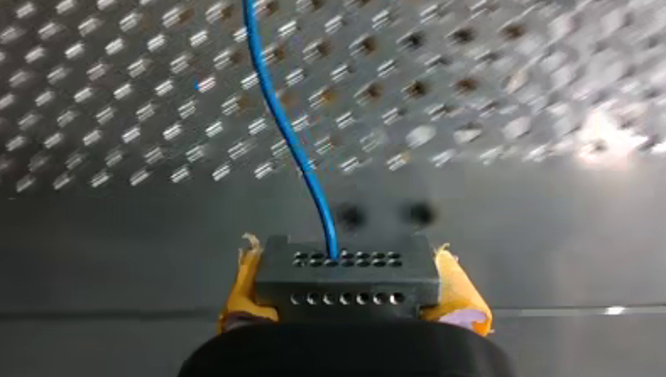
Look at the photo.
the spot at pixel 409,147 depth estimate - 22 cm
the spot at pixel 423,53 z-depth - 21 cm
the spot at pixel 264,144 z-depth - 23 cm
